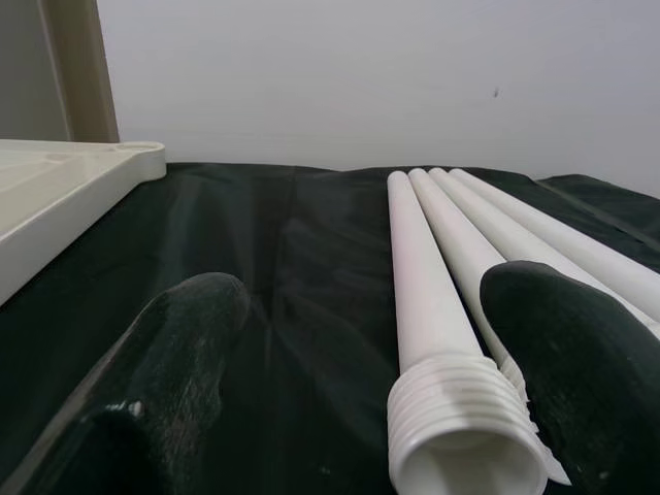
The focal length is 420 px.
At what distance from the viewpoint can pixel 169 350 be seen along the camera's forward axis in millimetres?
64

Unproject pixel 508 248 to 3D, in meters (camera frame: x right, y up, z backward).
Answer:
(0.124, -0.005, -0.285)

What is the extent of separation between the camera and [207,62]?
0.547 m

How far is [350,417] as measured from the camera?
167mm

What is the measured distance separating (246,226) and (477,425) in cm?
26.0

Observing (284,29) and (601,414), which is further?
(284,29)

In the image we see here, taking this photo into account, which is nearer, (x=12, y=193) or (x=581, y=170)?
(x=12, y=193)

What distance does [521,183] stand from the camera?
54.1 cm

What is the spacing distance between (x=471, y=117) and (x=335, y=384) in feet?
1.691

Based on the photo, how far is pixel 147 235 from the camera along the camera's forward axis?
325 mm

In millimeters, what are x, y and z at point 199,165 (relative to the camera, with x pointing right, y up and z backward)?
(-169, 98, -539)

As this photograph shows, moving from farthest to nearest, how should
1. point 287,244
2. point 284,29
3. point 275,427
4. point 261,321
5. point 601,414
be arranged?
point 284,29, point 287,244, point 261,321, point 275,427, point 601,414

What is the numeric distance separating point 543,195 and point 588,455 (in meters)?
0.500

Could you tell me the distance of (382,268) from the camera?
0.294 m

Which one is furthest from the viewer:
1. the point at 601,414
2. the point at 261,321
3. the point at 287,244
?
the point at 287,244

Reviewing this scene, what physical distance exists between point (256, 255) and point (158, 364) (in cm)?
24.0

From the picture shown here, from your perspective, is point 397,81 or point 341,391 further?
point 397,81

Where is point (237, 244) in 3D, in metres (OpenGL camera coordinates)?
(-0.069, -0.003, -0.313)

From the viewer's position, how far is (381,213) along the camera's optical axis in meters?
0.403

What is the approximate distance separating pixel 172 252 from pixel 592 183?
0.546 metres

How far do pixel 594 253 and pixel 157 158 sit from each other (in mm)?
447

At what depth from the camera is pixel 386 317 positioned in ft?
0.781

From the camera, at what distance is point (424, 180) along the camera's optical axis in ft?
1.498
